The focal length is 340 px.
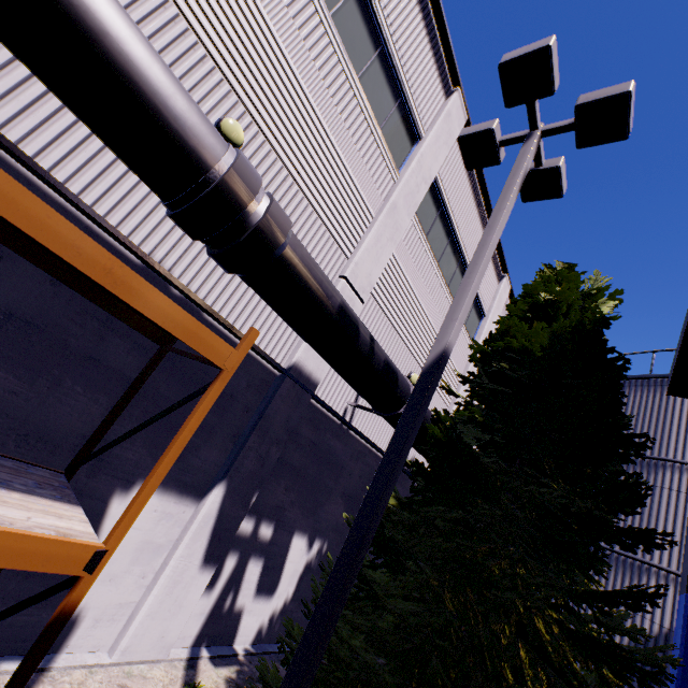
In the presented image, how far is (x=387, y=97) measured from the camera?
27.5 ft

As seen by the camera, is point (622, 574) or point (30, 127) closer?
point (30, 127)

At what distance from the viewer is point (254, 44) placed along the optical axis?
5.59m

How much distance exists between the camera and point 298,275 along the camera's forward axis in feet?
16.2

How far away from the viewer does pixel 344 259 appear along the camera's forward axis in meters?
7.86

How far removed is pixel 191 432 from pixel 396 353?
23.3ft

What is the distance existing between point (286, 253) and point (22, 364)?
3413mm

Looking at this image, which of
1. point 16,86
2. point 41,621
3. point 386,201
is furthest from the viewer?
point 386,201

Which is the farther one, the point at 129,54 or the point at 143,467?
the point at 143,467

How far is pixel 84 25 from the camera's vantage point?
2.87m

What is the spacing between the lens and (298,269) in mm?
4891

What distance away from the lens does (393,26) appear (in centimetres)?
801

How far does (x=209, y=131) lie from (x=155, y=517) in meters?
5.57

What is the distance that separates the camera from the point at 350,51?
288 inches

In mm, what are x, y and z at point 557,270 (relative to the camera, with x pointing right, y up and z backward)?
(6218, 2146, -10023)

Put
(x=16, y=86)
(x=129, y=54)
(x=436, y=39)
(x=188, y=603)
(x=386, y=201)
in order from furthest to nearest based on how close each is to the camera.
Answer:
1. (x=436, y=39)
2. (x=386, y=201)
3. (x=188, y=603)
4. (x=16, y=86)
5. (x=129, y=54)

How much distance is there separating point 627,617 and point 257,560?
6299mm

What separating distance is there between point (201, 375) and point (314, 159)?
4.68 meters

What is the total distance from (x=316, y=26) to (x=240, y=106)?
2558mm

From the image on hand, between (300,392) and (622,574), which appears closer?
(300,392)

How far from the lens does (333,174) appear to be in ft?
23.8

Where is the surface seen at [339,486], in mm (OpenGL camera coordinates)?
(-125, -3675, -8875)

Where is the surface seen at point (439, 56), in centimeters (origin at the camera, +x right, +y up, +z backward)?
(264, 798, -955)
